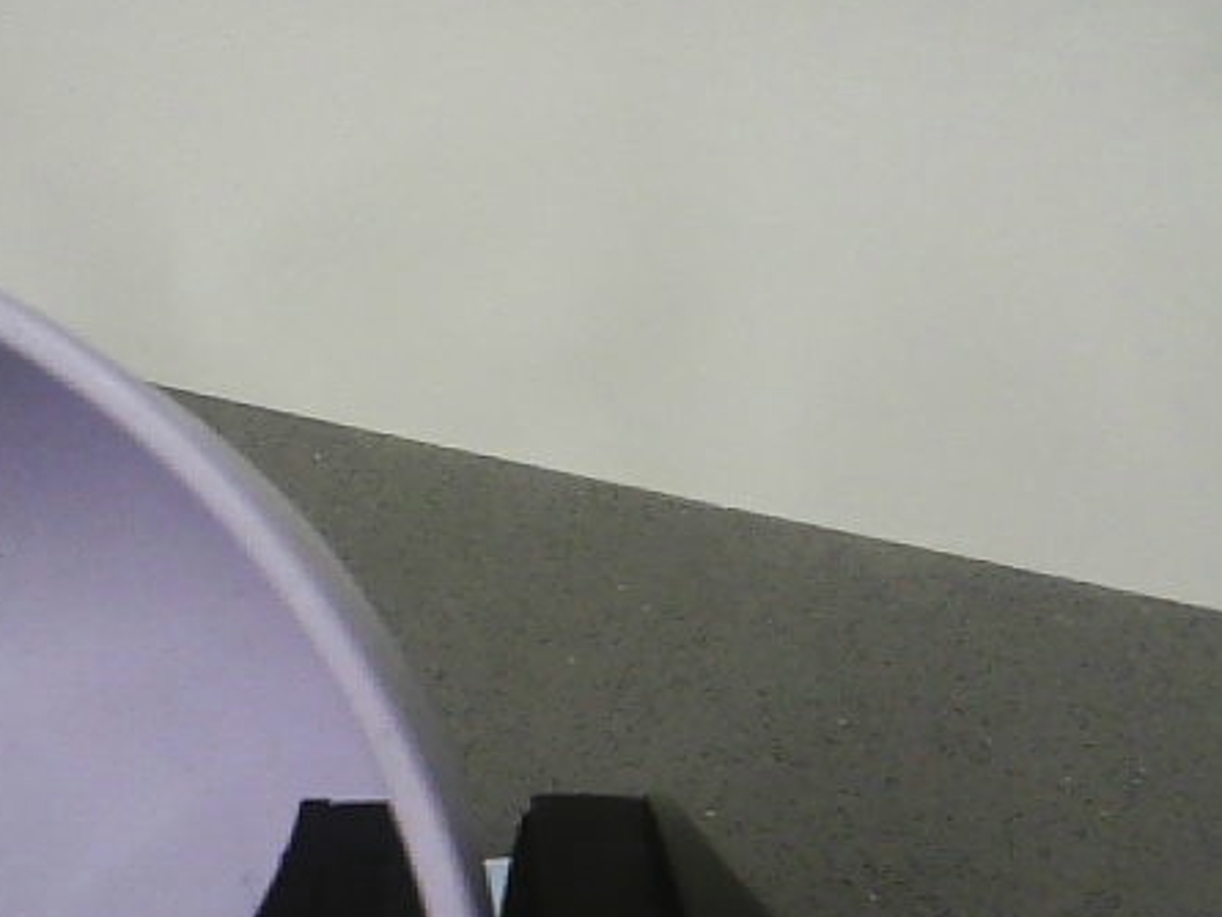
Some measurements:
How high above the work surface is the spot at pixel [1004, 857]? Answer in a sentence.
It's 0.0 centimeters up.
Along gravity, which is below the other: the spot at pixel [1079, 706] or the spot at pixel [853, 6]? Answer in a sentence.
The spot at pixel [1079, 706] is lower.
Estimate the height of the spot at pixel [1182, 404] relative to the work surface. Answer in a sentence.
Its height is 10.3 centimeters.
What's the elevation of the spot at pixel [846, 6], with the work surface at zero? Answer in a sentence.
It's 25.9 centimeters up.
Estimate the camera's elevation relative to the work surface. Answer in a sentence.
The camera is at 42.6 centimeters.
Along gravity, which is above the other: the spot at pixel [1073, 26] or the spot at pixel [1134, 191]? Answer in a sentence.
It's the spot at pixel [1073, 26].
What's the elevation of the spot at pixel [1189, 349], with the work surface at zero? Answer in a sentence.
Its height is 13.0 centimeters.
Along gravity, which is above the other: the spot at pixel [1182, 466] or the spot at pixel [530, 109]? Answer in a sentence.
It's the spot at pixel [530, 109].
